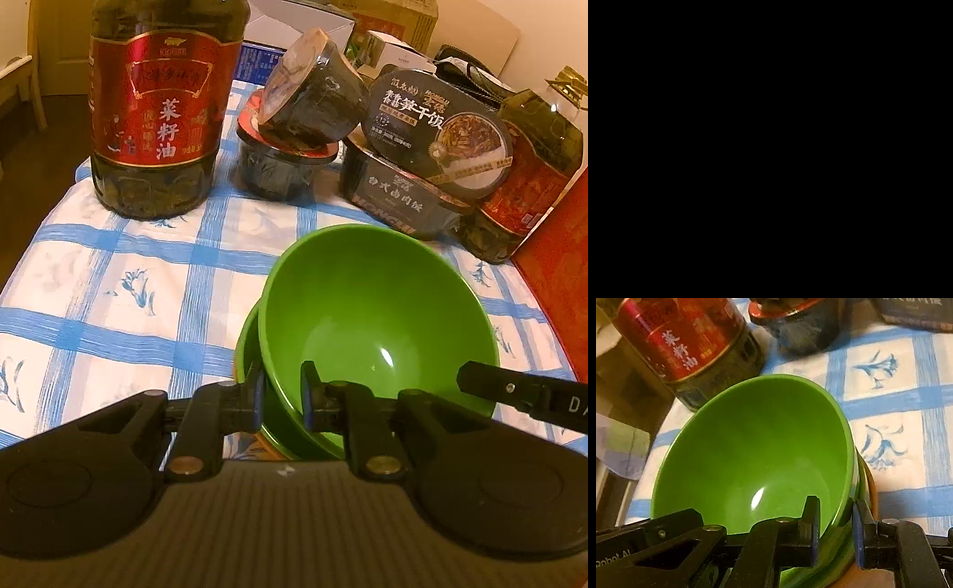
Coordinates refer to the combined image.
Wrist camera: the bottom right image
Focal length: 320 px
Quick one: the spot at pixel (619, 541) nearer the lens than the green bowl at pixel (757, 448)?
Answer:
Yes.
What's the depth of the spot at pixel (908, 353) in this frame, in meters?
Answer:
0.361 m.
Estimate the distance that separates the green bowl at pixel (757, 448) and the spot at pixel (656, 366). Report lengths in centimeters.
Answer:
27.5 cm.
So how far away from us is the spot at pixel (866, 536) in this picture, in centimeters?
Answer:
9.5 cm.
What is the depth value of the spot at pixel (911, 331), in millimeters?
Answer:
376 mm.
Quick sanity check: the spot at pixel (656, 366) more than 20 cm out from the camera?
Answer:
Yes.
